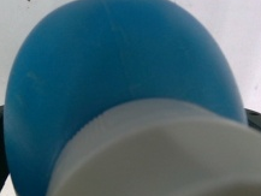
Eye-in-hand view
The range from the camera to pixel x=214, y=11 is 22.0 cm.
From where the picture was taken, pixel x=15, y=35 is about 19.2 cm away.
In this photo, of pixel x=12, y=45 and pixel x=239, y=73, the more distant one is pixel x=239, y=73.
From the look of it, pixel x=249, y=52 is 23.2 cm from the camera.
